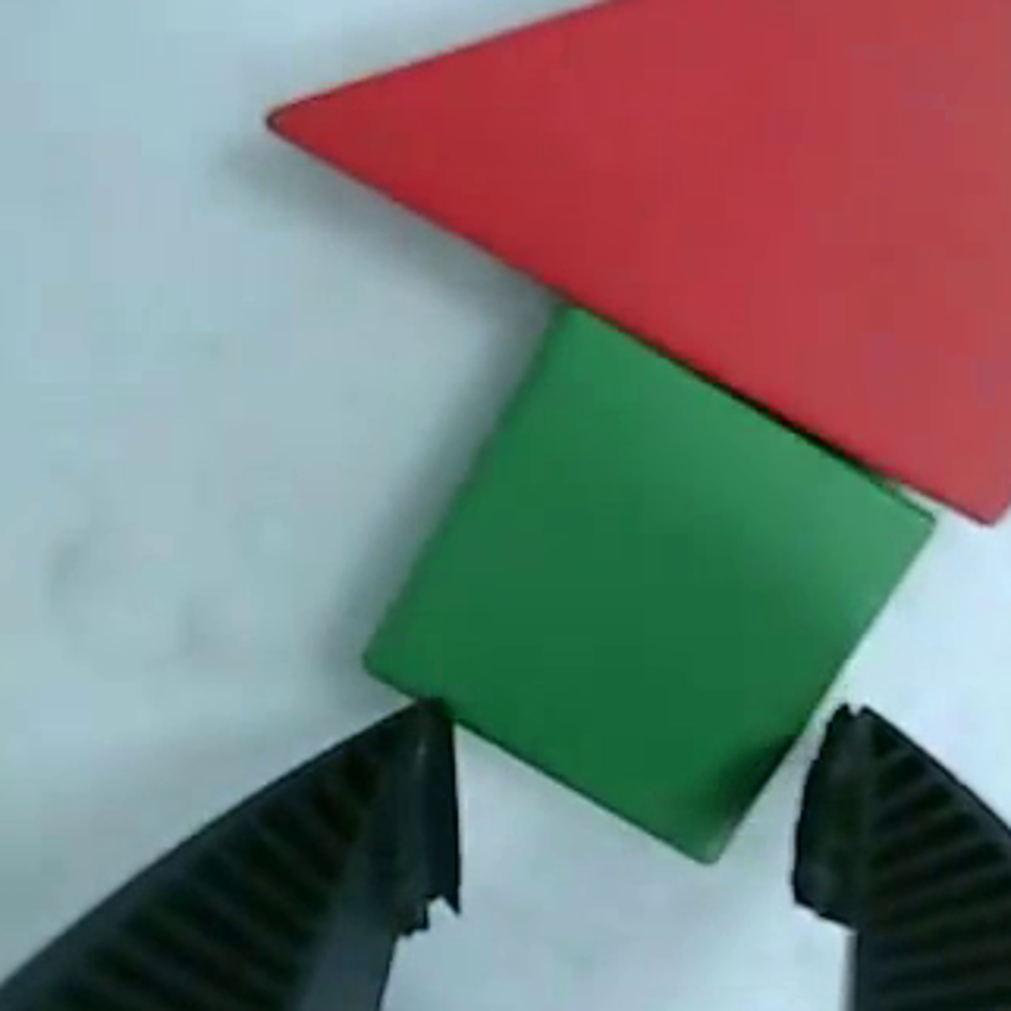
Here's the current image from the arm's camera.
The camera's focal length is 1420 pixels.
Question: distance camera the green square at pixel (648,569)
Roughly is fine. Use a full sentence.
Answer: In this image, the depth of the green square at pixel (648,569) is roughly 13 centimeters.

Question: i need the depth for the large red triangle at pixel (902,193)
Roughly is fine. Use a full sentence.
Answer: In this image, the depth of the large red triangle at pixel (902,193) is roughly 12 centimeters.

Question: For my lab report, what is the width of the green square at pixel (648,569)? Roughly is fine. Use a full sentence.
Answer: The true width of the green square at pixel (648,569) is 4 centimeters.

